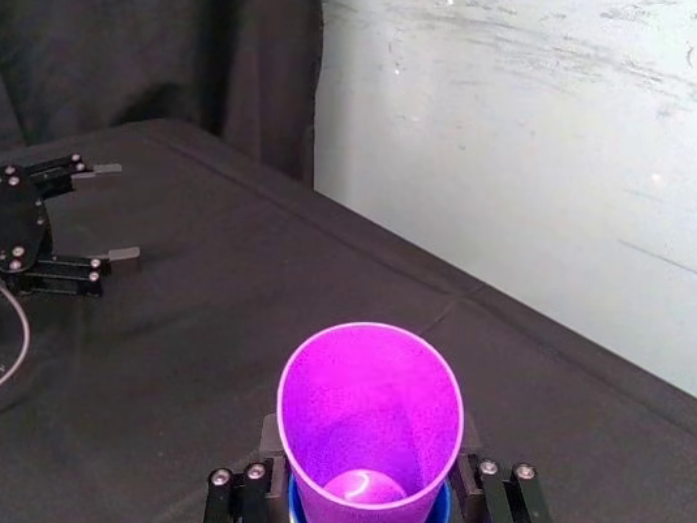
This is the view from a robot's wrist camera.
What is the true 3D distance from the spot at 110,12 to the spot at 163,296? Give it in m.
0.457 m.

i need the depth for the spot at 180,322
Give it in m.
0.412 m.

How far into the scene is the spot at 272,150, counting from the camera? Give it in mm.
850 mm.

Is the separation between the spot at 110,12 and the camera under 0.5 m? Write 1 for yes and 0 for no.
0

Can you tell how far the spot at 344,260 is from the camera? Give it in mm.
493 mm.

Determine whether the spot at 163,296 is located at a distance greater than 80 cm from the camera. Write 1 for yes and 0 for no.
0

